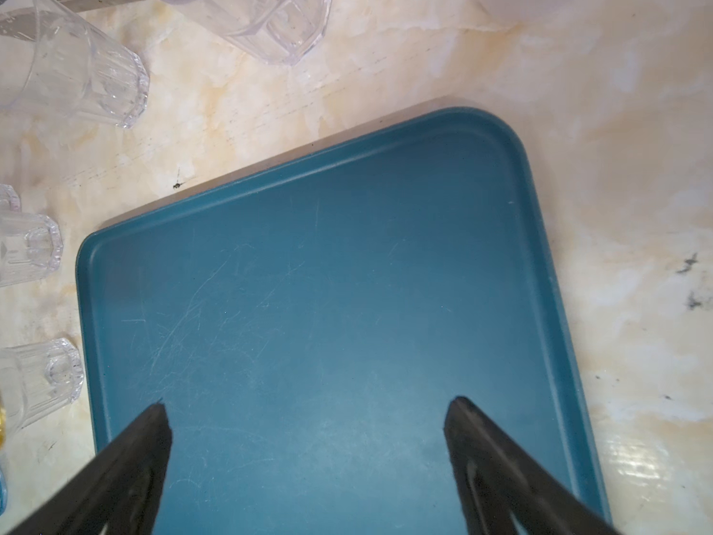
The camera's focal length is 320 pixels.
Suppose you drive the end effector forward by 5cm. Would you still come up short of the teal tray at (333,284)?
Yep
